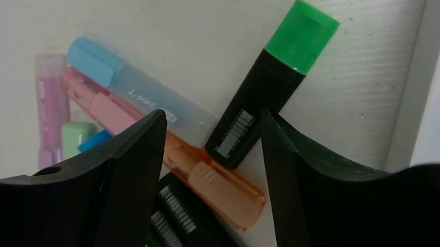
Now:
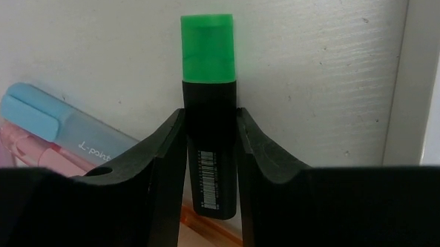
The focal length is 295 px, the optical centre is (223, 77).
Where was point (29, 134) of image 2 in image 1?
[85, 80]
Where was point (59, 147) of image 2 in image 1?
[109, 93]
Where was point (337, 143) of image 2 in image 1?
[354, 106]
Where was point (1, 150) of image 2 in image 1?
[60, 94]
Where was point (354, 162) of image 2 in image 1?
[368, 124]
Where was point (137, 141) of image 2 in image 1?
[176, 93]
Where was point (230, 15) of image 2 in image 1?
moved
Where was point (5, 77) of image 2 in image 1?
[70, 32]
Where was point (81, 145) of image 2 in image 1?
[130, 92]
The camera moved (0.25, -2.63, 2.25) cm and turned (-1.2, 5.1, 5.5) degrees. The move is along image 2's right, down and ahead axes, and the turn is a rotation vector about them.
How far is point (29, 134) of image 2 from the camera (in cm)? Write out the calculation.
Same point in image 1: (85, 80)
Lens distortion: small
Corrected for the turn = (85, 80) rotated by (1.2, -5.1, -5.5) degrees = (52, 89)
Parallax in y = 89 − 134 = -45 px
Pixels from centre = 89 − 77 = 12 px
Depth = (focal length × move down − pixels from centre × move ahead) / parallax = (295 × (-2.63) − 12 × 2.25) / (-45) = (-775.85 − 27) / (-45) = -802.85 / (-45) = 17.8 cm
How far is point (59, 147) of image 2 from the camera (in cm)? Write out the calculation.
Same point in image 1: (109, 93)
Lens distortion: small
Corrected for the turn = (109, 93) rotated by (1.2, -5.1, -5.5) degrees = (80, 100)
Parallax in y = 100 − 147 = -47 px
Pixels from centre = 100 − 77 = 23 px
Depth = (focal length × move down − pixels from centre × move ahead) / parallax = (295 × (-2.63) − 23 × 2.25) / (-47) = (-775.85 − 51.75) / (-47) = -827.6 / (-47) = 17.6 cm
